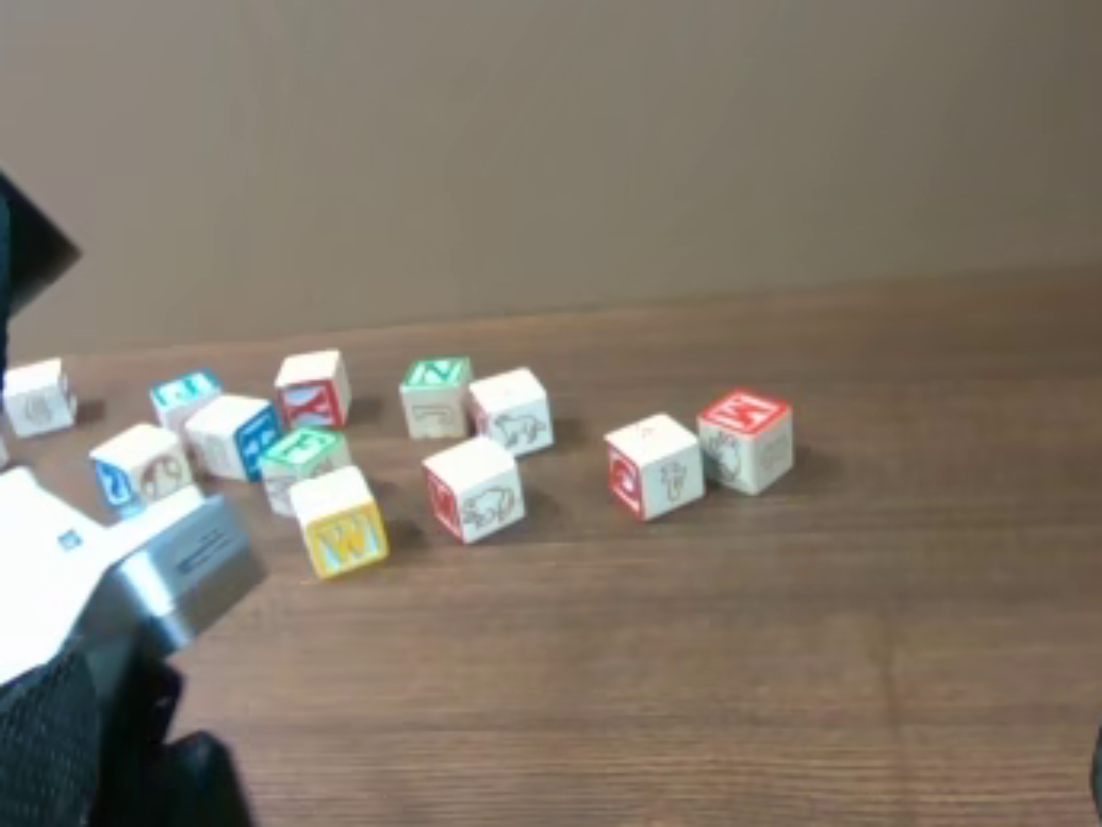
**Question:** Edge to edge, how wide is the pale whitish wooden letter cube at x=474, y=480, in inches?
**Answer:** 1.6 in

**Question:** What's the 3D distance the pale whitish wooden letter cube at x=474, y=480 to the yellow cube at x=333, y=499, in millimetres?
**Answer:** 57 mm

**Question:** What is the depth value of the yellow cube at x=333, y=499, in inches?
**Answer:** 16.6 in

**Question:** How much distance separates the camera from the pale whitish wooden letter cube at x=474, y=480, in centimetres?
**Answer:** 42.7 cm

